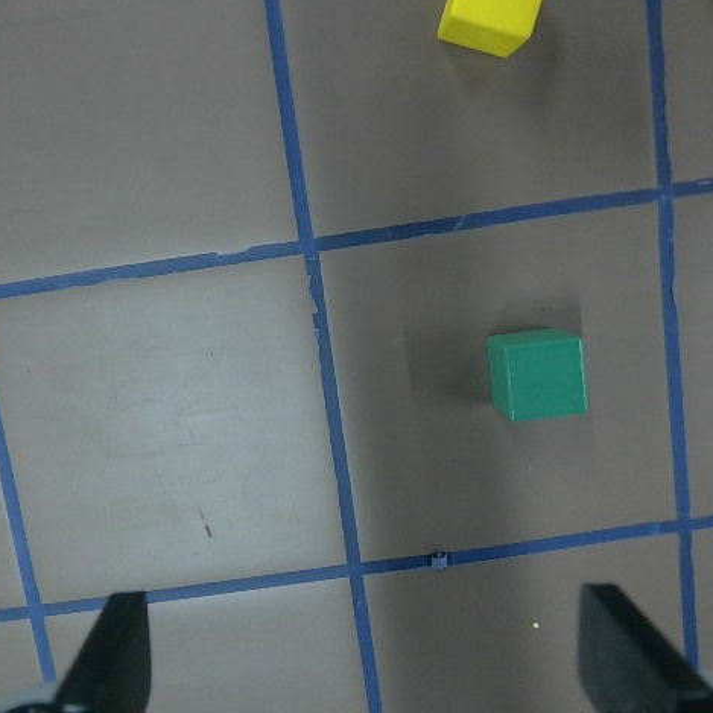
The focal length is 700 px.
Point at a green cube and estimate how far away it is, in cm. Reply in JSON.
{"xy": [537, 370], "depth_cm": 44.1}
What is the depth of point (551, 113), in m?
0.465
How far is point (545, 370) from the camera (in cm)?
44.1
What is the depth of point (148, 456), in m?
0.505
